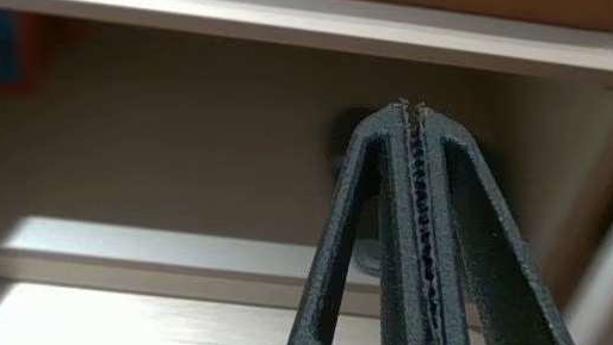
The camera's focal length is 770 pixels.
How far into the scene is the surface at x=248, y=279, counting from the camera?
A) 92.5 centimeters
B) 147.6 centimeters
A
Who is nearer to the camera, the surface at x=1, y=193 or the surface at x=117, y=66?
A) the surface at x=117, y=66
B) the surface at x=1, y=193
B
How far is it from the surface at x=255, y=67 over to the surface at x=1, y=193?
A) 40.4 centimeters
B) 19.1 centimeters
A
please estimate depth for the surface at x=169, y=168
A) 189.5 centimeters
B) 101.5 centimeters
B
Work out how far the surface at x=564, y=247 is from the camera's viewpoint.
A) 44.4 centimeters
B) 83.4 centimeters
C) 156.6 centimeters
B
what depth is the surface at x=165, y=98 at
A) 110.0 centimeters
B) 211.0 centimeters
C) 29.9 centimeters
D) 57.3 centimeters
A
Compute the depth of the surface at x=255, y=67 in camera coordinates.
A) 54.6 centimeters
B) 247.8 centimeters
C) 116.4 centimeters
C
